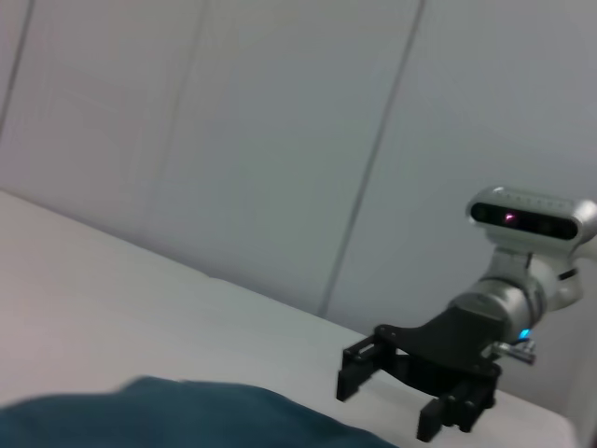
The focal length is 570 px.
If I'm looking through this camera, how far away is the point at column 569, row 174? 32.0 inches.
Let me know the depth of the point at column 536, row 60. 32.5 inches.
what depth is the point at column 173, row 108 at 40.7 inches.
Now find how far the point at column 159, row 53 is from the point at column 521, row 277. 30.6 inches.
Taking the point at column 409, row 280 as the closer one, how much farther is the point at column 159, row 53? 5.9 inches.
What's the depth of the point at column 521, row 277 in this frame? 20.6 inches.
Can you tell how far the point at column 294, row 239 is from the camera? 37.7 inches.
